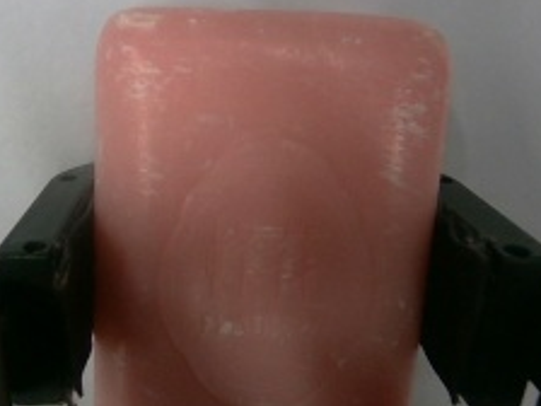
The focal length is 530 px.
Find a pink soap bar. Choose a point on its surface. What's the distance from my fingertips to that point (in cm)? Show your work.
Where the fingertips would meet: pixel (236, 209), depth ≈ 11.2 cm
Pink soap bar: pixel (271, 112), depth ≈ 6.5 cm
Forward = object depth - fingertip depth = 6.5 - 11.2 = -4.7 cm
Right of the fingertips ≈ 0.1 cm
Down from the fingertips ≈ -1.5 cm
Distance = sqrt(forward^2 + right^2 + down^2) = sqrt((-4.7)^2 + 0.1^2 + (-1.5)^2) = 4.9 cm
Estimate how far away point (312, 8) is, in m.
0.100
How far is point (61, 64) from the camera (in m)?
0.102
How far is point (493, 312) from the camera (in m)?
0.066
